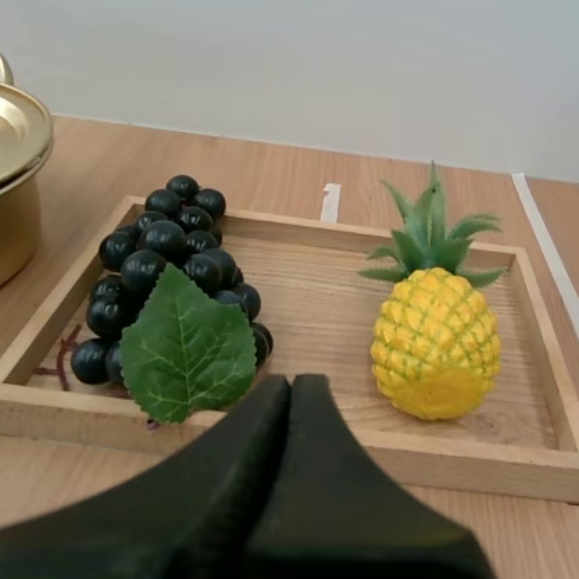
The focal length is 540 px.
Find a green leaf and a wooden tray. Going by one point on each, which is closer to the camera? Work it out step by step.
Green leaf: pixel (188, 349), depth ≈ 21.8 cm
Wooden tray: pixel (524, 446), depth ≈ 24.8 cm
Compare the depths: 21.8 < 24.8
Closer: green leaf
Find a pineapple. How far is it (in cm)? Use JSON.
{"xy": [438, 343], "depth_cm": 21.9}
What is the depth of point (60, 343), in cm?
26.1
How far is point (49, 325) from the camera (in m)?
0.255
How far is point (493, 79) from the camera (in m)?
0.441
